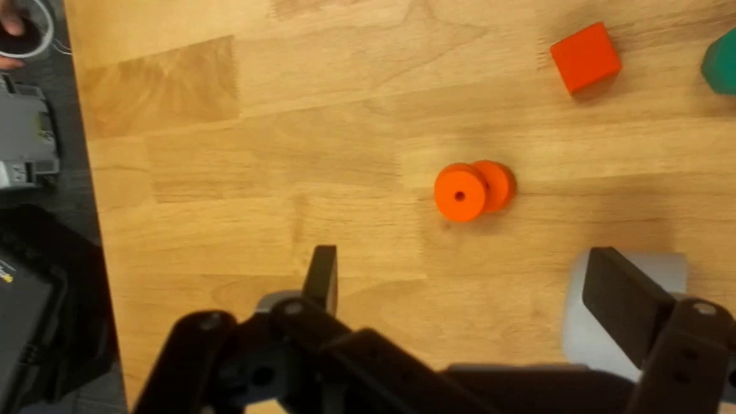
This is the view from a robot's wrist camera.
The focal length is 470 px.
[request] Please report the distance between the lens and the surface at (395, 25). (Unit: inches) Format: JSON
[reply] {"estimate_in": 14.6}
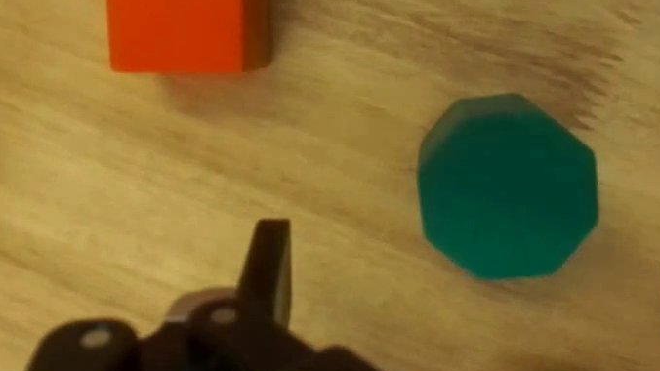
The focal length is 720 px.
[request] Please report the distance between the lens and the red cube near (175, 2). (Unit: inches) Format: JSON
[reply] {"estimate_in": 6.3}
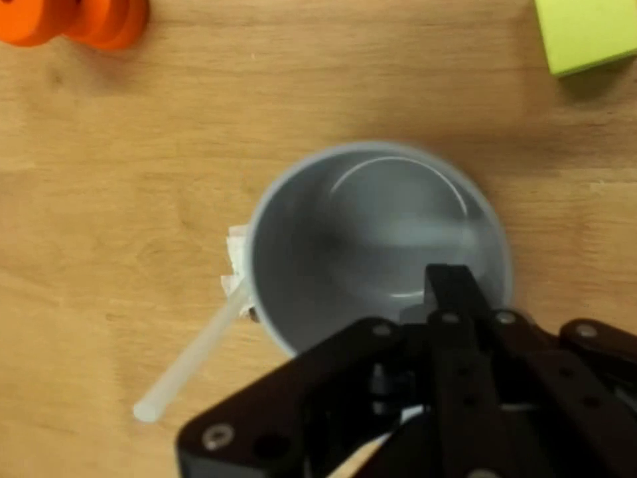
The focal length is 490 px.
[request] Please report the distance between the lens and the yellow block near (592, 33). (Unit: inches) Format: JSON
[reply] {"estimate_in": 5.7}
